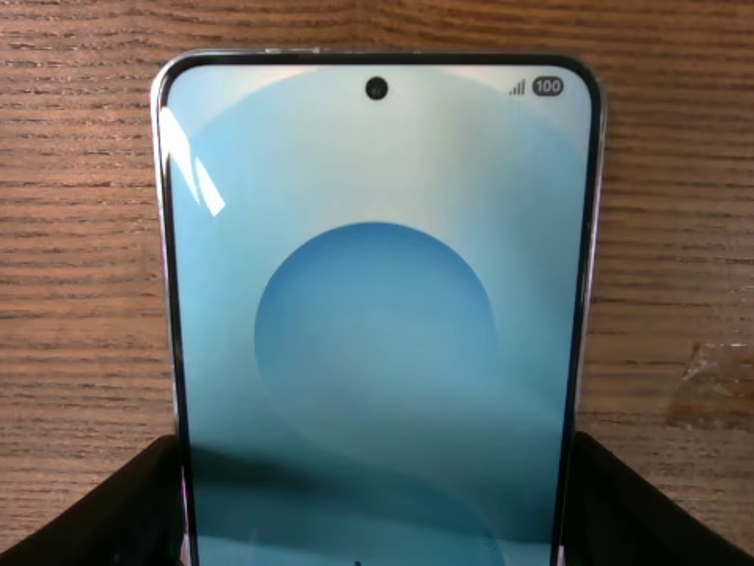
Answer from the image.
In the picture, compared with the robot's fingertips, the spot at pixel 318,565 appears lower.
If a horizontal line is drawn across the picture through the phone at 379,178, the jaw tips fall below it.
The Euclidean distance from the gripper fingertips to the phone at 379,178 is 5.2 cm.
